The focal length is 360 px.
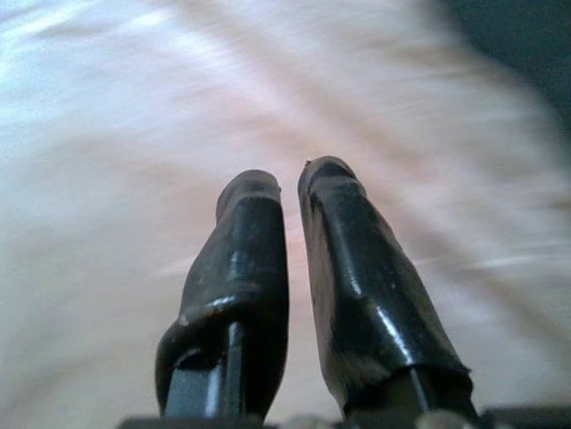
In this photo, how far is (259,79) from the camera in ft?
0.635

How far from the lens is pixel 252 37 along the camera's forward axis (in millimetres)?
210

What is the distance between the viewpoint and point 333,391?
0.070 m

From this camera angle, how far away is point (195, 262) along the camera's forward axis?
0.067 metres

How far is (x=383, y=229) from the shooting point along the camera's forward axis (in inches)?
2.55

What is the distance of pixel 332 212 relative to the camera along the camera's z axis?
0.067 metres

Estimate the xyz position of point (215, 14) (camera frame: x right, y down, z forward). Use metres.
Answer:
(-0.041, -0.118, 0.217)

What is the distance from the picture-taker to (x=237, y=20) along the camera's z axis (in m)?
0.217

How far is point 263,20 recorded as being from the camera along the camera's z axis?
21.9cm

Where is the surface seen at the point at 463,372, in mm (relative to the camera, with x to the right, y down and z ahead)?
(32, 29, 64)

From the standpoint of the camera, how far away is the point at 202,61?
196 mm
